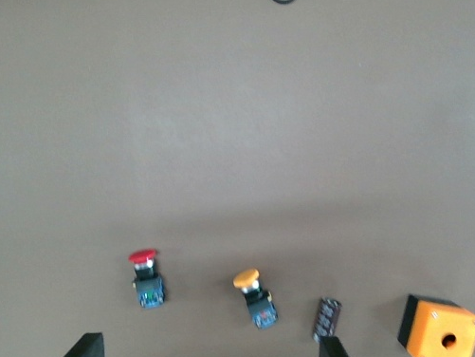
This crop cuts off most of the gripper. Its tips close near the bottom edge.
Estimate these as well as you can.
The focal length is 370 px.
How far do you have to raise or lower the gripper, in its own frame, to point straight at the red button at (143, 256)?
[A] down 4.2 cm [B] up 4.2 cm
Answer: [A]
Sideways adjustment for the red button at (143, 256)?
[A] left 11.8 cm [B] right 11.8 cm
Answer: [A]
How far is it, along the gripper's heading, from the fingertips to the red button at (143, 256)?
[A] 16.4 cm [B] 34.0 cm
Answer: [B]
